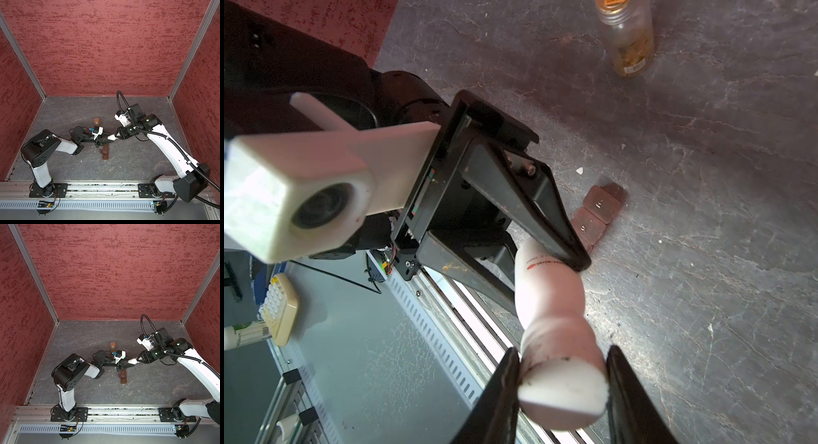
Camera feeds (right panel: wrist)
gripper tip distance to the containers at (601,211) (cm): 21
